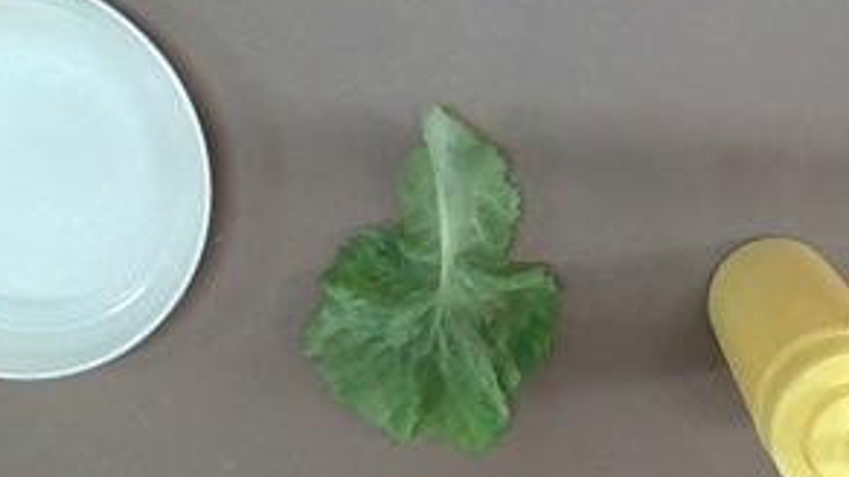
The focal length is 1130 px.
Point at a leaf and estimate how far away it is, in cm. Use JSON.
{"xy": [425, 333], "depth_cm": 54.5}
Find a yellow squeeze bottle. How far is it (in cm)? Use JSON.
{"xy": [841, 399], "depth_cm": 38.6}
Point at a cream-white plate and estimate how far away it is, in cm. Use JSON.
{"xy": [1, 143], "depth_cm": 54.2}
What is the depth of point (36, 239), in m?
0.552
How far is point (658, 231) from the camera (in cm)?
55.0
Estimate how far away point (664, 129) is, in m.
0.539
